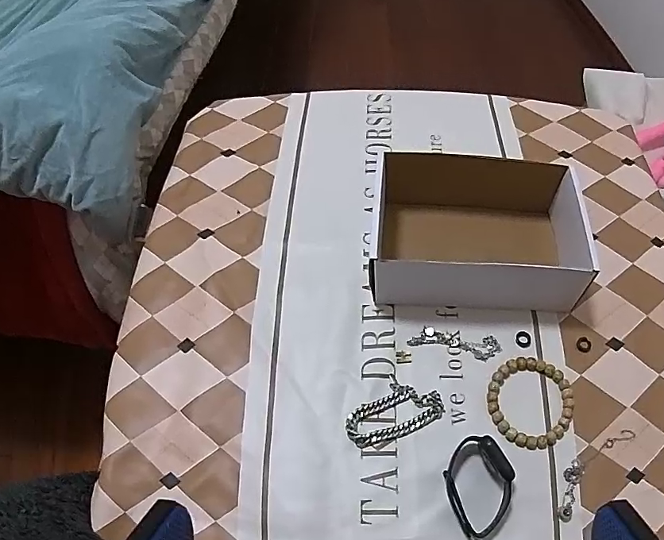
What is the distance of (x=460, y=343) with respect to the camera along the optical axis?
391mm

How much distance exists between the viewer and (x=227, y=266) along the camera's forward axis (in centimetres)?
45.8

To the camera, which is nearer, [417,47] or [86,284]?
[86,284]

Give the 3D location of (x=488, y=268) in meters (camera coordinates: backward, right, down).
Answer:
(-0.353, 0.117, -0.003)

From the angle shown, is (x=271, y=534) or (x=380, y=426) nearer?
(x=271, y=534)

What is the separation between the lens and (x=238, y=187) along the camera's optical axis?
51.5 centimetres

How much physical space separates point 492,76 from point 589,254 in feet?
3.78

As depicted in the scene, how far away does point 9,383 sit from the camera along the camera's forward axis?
0.92 m

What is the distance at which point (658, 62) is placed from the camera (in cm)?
105.3

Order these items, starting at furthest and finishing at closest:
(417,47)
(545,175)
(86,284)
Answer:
(417,47)
(86,284)
(545,175)

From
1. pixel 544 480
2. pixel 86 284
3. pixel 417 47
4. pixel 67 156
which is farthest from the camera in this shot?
pixel 417 47

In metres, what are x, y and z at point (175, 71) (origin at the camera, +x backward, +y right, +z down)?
(-0.678, -0.242, -0.309)

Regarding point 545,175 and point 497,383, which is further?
point 545,175

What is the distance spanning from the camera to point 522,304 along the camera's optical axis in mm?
396

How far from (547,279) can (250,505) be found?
29.1cm

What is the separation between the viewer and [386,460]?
1.133 ft

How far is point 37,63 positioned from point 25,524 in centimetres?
48.5

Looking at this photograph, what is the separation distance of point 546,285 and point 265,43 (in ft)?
4.71

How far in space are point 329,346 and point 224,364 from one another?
0.09 meters

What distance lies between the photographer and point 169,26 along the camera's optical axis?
2.031 feet

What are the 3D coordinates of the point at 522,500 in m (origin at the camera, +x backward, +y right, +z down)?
(-0.316, 0.142, 0.171)

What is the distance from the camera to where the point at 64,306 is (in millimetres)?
624

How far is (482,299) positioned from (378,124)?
25.9 cm
